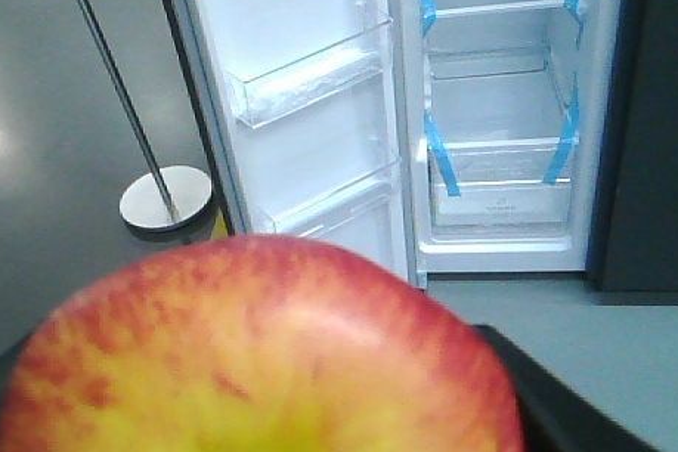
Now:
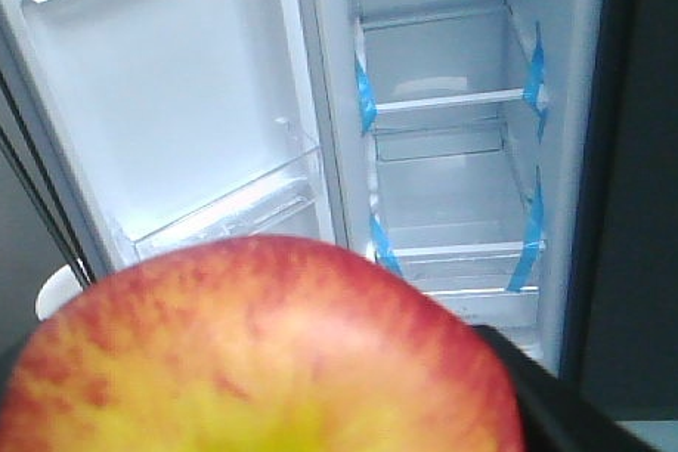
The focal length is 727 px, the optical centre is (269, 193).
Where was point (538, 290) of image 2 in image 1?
[570, 182]
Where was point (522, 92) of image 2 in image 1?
[563, 1]
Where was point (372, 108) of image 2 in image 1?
[432, 14]
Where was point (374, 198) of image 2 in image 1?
[428, 102]
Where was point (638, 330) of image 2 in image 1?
[657, 212]
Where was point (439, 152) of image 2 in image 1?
[486, 72]
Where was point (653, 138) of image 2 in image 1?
[674, 27]
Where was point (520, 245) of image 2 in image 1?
[557, 140]
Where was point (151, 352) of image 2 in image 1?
moved
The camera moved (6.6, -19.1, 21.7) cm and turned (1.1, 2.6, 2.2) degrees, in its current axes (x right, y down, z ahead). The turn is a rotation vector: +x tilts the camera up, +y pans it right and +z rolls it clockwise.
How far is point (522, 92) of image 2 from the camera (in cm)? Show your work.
In image 1: (563, 1)
Lens distortion: small
Without the rotation = (563, 1) rotated by (-1.1, -2.6, -2.2) degrees = (517, 9)
Disparity in y = 9 - 92 = -83 px
Pixels from centre = 9 - 193 = -184 px
Depth = (focal length × move down - pixels from centre × move ahead) / disparity = (727 × (-19.1) - (-184) × 21.7) / (-83) = (-13885.7 - (-3992.8)) / (-83) = -9892.9 / (-83) = 119.2 cm
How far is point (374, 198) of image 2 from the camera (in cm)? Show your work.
In image 1: (428, 102)
Lens distortion: small
Without the rotation = (428, 102) rotated by (-1.1, -2.6, -2.2) degrees = (390, 112)
Disparity in y = 112 - 198 = -86 px
Pixels from centre = 112 - 193 = -81 px
Depth = (focal length × move down - pixels from centre × move ahead) / disparity = (727 × (-19.1) - (-81) × 21.7) / (-86) = (-13885.7 - (-1757.7)) / (-86) = -12128 / (-86) = 141.0 cm
